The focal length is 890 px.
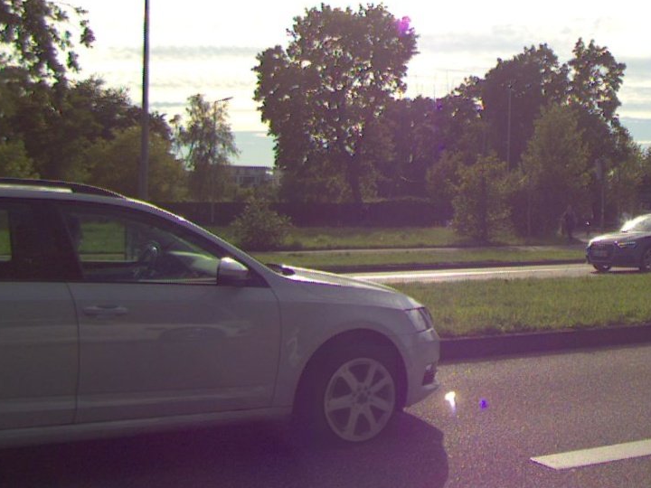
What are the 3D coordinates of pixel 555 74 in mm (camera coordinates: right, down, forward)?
(19418, -13647, 72443)

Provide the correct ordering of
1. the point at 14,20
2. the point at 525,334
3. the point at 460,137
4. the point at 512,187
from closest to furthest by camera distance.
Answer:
1. the point at 525,334
2. the point at 14,20
3. the point at 512,187
4. the point at 460,137

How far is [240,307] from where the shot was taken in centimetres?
501

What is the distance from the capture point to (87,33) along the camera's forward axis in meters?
23.3

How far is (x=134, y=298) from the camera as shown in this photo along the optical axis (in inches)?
187

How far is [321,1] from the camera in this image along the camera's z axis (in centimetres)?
7907

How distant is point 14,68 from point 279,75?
5812 cm

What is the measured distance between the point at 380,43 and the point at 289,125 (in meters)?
10.7

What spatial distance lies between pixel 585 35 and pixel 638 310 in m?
69.3

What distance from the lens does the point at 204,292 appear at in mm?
4937

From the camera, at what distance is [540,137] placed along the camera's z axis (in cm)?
4337

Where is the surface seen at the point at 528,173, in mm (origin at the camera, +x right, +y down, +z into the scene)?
(9234, -3035, 39348)

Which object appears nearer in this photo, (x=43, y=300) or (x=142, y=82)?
(x=43, y=300)

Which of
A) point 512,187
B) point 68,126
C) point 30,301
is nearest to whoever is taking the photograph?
point 30,301

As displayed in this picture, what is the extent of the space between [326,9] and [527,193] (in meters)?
44.8

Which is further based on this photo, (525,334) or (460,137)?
(460,137)

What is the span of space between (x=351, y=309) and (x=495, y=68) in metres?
75.0

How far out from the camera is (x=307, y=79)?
78634 millimetres

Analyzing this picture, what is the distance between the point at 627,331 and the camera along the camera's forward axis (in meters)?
8.90

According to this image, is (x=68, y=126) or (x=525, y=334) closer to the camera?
(x=525, y=334)

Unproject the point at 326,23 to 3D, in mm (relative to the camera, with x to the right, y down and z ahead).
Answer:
(262, -18577, 77781)

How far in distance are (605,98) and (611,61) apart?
5.45 metres

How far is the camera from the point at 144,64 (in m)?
22.4
